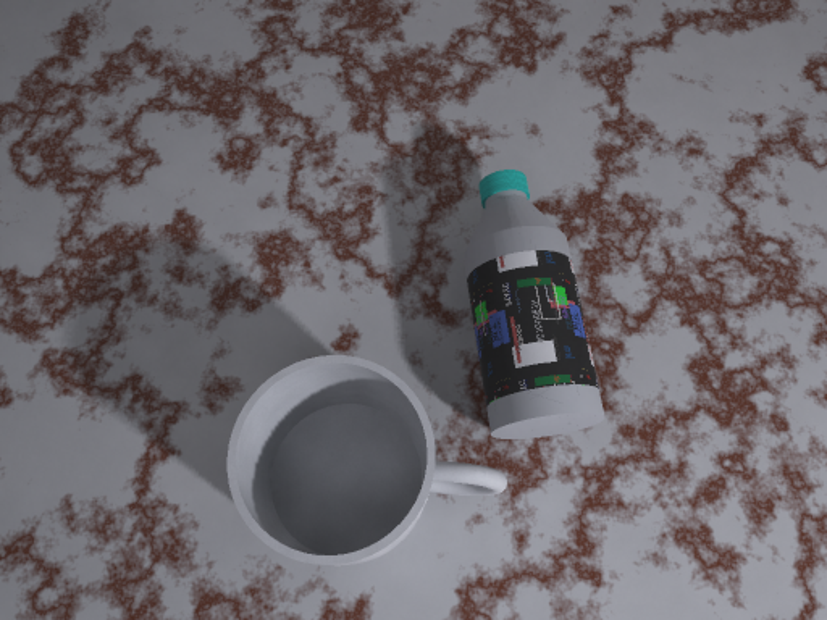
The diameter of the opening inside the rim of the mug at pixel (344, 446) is 90 mm.
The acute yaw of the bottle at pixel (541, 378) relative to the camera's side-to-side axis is 83°.
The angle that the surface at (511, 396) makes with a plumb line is 47°.
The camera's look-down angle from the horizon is 69°.
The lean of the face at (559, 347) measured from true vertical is 75°.
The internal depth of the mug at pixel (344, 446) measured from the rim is 79 mm.
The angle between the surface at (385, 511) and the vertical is 90°.
